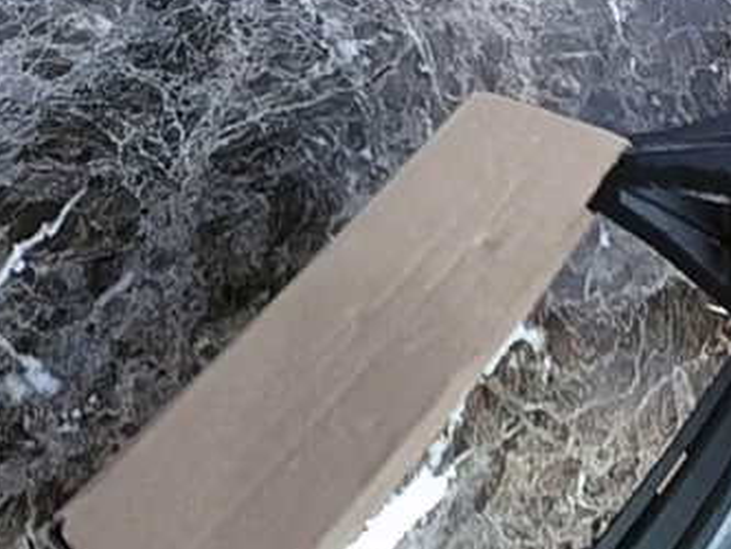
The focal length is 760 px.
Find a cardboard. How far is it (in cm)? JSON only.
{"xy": [293, 438], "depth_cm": 16.8}
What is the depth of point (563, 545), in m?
0.30
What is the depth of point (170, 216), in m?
0.27
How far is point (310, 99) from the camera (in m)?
0.31
